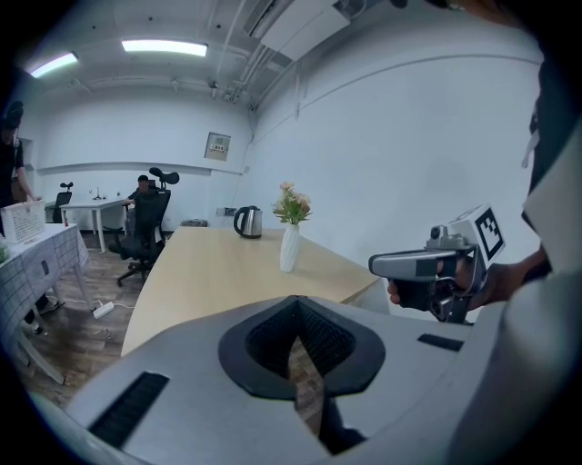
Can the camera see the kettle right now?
yes
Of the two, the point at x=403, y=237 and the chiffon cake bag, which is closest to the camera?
I can't spot any chiffon cake bag.
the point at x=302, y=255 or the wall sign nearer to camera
the point at x=302, y=255
